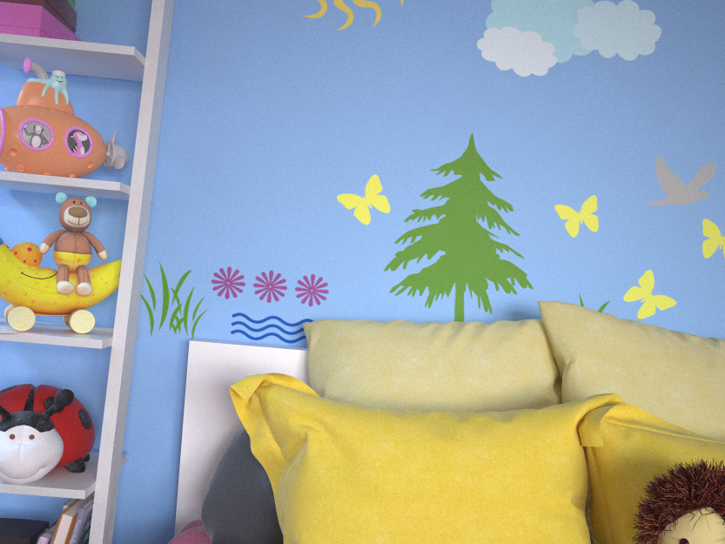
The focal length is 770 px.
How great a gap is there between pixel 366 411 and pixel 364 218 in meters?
0.66

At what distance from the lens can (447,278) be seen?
1799mm

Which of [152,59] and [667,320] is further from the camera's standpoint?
[667,320]

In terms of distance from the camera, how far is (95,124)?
1.79 m

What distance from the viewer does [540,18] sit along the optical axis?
5.92 ft

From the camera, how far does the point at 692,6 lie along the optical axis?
181 cm

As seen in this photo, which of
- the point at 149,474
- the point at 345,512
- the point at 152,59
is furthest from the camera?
the point at 149,474

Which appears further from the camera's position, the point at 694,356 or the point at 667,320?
the point at 667,320

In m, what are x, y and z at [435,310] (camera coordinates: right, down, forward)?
(0.17, 0.09, 1.80)

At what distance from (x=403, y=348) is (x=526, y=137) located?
614 millimetres

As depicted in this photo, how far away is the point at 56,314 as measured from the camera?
157 cm

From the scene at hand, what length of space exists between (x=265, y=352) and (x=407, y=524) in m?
0.69

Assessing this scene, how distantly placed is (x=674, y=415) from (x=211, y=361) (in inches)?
38.0

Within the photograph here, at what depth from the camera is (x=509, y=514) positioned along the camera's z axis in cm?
111

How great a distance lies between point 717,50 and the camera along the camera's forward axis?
71.2 inches

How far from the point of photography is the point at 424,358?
1.50 metres

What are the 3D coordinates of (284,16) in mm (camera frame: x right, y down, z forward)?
(-177, -580, 1793)

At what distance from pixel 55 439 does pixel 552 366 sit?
99 centimetres

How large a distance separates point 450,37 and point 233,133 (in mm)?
543

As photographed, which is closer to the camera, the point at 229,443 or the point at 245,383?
the point at 245,383

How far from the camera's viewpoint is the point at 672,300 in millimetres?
1807

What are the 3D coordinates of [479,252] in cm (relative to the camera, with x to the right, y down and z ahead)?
(27, -4, 180)

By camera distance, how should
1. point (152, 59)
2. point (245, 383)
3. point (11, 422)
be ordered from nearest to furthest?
point (245, 383) < point (11, 422) < point (152, 59)
